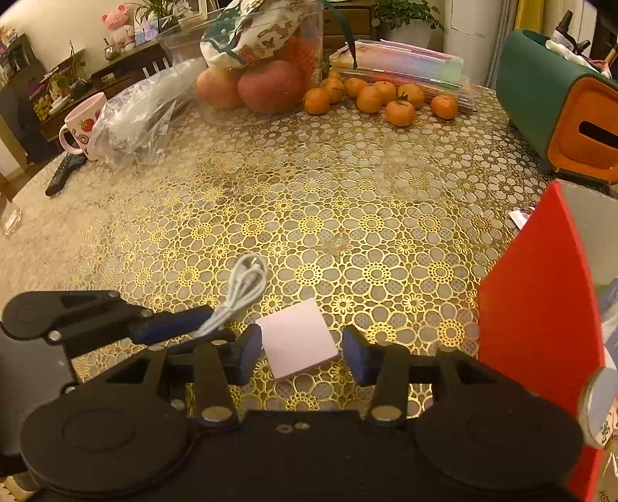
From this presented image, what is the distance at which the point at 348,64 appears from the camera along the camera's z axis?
32.3 centimetres

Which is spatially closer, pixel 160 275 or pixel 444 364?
pixel 444 364

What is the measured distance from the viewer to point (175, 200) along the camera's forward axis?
0.901ft

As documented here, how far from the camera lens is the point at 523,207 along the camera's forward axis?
0.705 ft

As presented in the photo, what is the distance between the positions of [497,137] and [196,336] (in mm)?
388

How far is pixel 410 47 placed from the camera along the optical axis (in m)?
0.319

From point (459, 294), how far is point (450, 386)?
0.143 meters

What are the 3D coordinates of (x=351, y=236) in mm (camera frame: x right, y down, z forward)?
(37, -22, 222)

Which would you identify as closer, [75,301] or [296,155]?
[75,301]

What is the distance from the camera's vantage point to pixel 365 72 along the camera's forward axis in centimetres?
31.5

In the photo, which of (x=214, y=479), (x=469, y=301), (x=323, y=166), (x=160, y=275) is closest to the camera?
(x=214, y=479)

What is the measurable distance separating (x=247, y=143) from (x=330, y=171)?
0.370 feet

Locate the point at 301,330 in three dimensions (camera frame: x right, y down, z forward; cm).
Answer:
(-0.1, 4.1, 17.3)

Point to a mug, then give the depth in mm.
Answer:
(81, 129), 316 mm

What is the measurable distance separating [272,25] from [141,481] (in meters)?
0.376

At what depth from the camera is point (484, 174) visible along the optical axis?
0.243 metres

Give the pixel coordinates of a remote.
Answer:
(62, 176)

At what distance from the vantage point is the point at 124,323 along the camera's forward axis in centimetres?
14.4

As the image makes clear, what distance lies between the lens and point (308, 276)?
208mm
